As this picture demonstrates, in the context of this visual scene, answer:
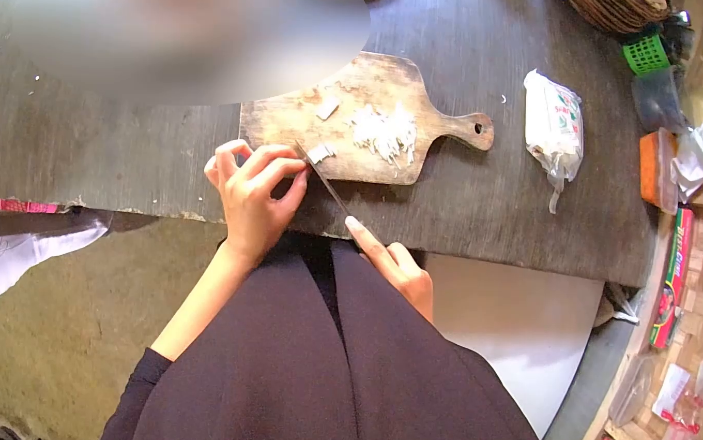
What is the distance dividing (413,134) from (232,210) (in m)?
0.224

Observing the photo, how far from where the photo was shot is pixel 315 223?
1.227ft

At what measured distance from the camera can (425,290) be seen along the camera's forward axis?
32.7 cm

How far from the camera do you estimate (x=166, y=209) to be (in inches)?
13.44

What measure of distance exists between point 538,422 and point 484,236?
2.102 feet

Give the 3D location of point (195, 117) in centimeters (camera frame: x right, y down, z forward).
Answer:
(-18.1, -12.8, 33.7)

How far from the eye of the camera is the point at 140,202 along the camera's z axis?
0.331 meters

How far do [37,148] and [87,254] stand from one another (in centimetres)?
124.2

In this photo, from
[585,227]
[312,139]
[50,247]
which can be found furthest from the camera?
[50,247]

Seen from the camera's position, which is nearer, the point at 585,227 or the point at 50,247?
the point at 585,227

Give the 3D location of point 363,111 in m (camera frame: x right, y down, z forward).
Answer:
(0.017, -0.126, 0.359)

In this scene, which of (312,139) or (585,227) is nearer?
(312,139)

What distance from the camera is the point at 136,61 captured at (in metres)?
0.308

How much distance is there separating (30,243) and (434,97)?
1.102 meters

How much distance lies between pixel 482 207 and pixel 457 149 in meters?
0.084

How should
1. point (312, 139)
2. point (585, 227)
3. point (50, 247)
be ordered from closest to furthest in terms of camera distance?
point (312, 139), point (585, 227), point (50, 247)

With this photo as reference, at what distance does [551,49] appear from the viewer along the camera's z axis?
425 millimetres

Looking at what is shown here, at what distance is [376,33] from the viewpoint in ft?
1.187

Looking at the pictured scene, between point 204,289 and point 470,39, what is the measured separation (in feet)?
1.588

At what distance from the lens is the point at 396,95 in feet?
1.190

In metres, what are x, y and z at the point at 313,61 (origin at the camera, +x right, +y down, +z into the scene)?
(-0.039, -0.188, 0.345)

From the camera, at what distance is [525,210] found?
1.401 feet
